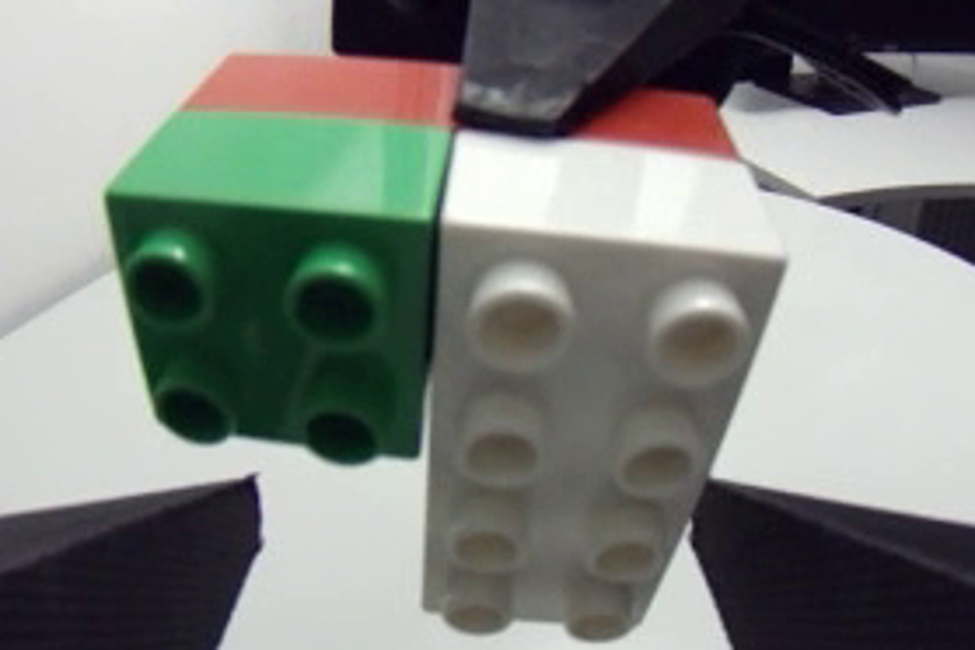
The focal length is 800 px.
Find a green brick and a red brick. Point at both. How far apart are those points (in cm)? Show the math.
Green brick: pixel (277, 295), depth ≈ 7.1 cm
Red brick: pixel (323, 89), depth ≈ 8.7 cm
Difference across the image ≈ 2.3 cm
Depth difference = 8.7 − 7.1 = 1.6 cm
Total distance = √(difference across the image² + depth difference²) = √(2.3² + 1.6²) = 2.8 cm
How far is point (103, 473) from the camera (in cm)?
47.2
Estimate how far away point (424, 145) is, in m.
0.078
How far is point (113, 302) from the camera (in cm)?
68.0
